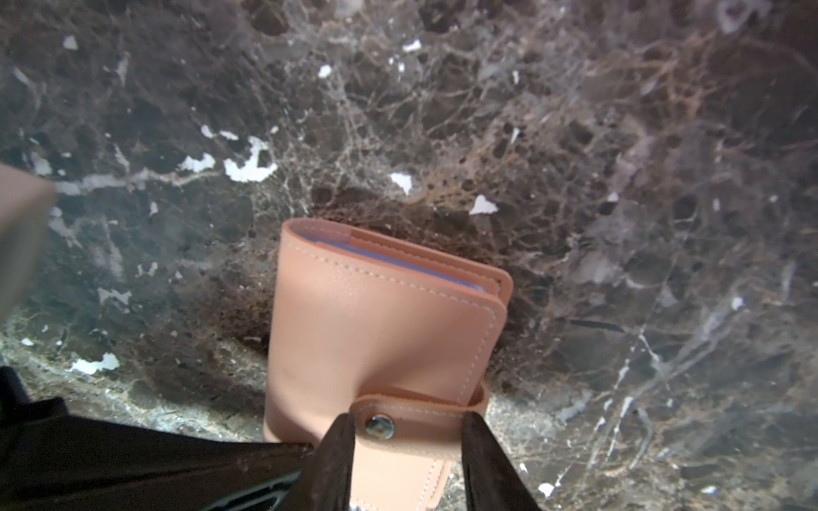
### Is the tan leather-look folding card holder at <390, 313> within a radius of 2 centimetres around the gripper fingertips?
Nope

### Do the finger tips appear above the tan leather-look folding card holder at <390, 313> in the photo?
Nope

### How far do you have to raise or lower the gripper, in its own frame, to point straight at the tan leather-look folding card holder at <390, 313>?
Up 3.7 centimetres

